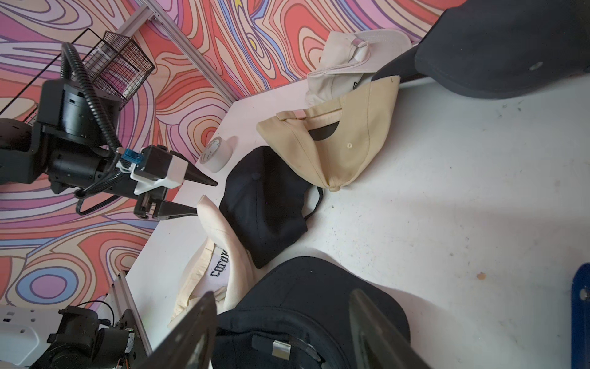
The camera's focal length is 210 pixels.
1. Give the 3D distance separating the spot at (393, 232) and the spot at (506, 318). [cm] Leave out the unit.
11.1
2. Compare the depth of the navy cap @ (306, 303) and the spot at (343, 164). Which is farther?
spot at (343, 164)
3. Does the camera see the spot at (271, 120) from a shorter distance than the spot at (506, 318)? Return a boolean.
false
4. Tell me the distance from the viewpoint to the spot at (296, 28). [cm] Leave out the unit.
53.3
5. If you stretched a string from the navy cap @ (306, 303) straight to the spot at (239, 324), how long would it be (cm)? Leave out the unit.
8.1
